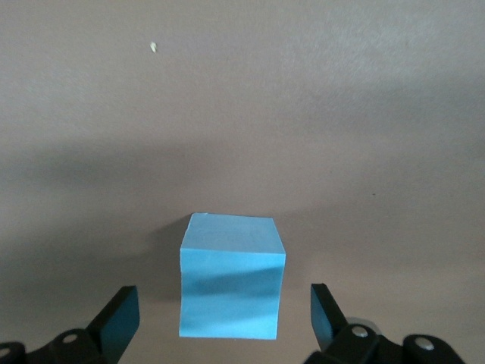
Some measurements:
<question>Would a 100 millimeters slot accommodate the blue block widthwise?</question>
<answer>Yep.</answer>
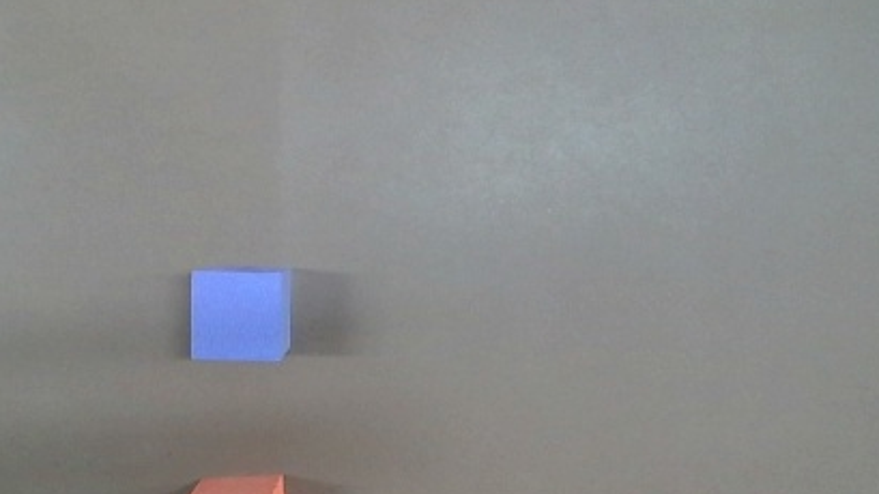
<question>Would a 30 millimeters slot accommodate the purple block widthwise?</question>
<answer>Nope.</answer>
